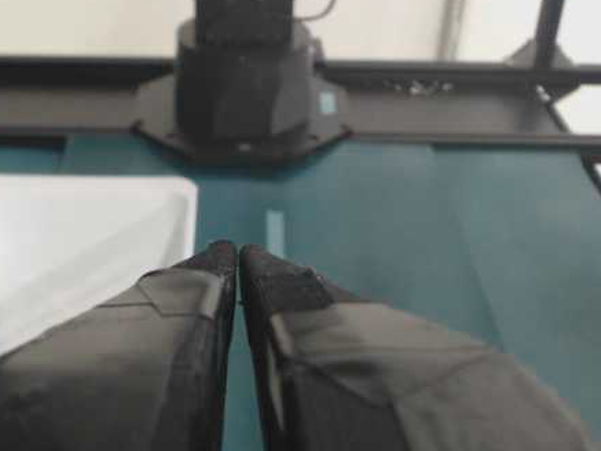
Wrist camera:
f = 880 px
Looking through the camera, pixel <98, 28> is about 48.1 in away.
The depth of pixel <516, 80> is 33.1 in.
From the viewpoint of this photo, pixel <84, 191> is 18.6 in away.
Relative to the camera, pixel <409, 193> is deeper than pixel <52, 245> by 7.3 in.
